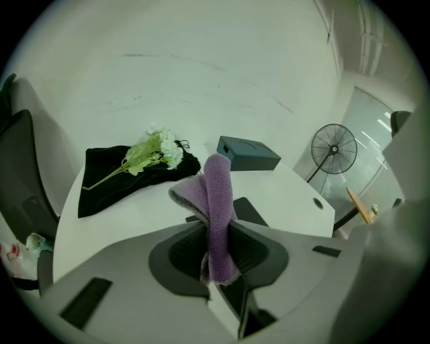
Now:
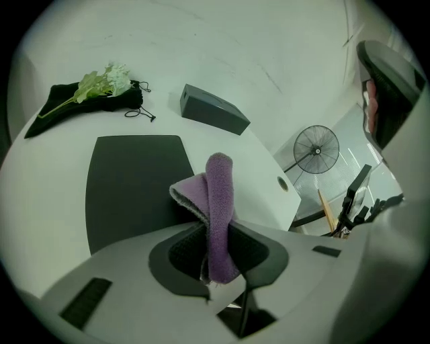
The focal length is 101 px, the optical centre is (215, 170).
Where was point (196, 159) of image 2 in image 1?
[260, 210]
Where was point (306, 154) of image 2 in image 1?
[325, 156]
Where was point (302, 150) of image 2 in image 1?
[320, 153]
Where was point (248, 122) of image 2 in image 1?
[280, 158]
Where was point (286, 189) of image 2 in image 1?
[321, 207]
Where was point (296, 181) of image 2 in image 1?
[323, 185]
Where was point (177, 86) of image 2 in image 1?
[210, 136]
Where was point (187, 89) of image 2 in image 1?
[226, 142]
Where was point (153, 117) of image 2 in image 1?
hidden
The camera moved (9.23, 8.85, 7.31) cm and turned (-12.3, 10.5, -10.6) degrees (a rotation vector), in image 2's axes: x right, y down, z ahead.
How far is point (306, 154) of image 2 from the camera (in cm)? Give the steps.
Match in image 1: (325, 156)
Lens distortion: too large to triangulate
Depth ~ 142.4 cm
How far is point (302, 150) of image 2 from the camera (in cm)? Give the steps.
Match in image 1: (320, 153)
Lens distortion: too large to triangulate
Depth ~ 146.4 cm
